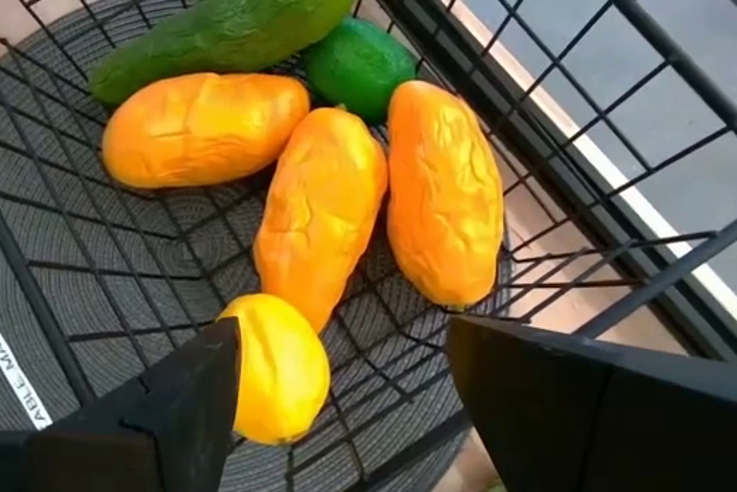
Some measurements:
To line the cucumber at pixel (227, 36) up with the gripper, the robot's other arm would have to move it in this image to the right.
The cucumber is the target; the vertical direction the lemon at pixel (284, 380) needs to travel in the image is up.
